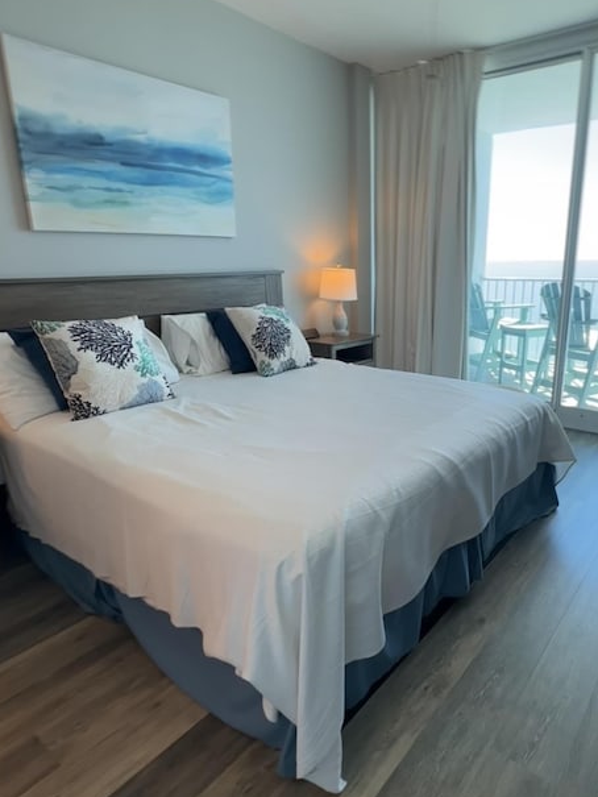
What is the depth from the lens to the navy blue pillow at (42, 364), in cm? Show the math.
Edges: (13, 329), (67, 410)
True span across the line of sight ≈ 43.0 cm
Span in pixels = √((67 - 13)² + (410 - 329)²) = 97 px
Focal length ≈ 510 px
Depth = focal length · true span / span in pixels = 510 · 43.0 / 97 = 226.1 cm
